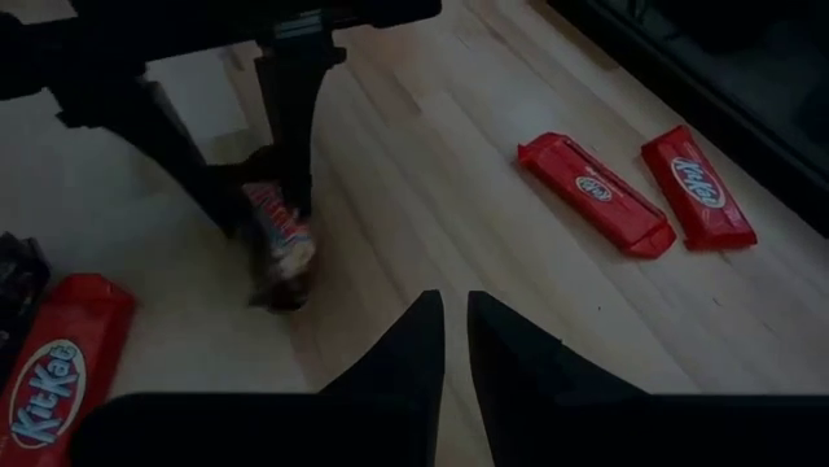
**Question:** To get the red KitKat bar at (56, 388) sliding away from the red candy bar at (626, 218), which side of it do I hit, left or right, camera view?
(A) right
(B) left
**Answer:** (A) right

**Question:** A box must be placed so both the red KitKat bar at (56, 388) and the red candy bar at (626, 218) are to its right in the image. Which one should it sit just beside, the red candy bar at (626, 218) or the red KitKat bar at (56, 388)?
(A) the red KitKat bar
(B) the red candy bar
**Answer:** (A) the red KitKat bar

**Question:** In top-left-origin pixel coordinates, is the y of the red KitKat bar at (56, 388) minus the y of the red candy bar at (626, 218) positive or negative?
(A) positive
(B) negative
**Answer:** (A) positive

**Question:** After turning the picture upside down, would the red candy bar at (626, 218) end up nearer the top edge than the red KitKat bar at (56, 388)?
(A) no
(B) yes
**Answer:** (A) no

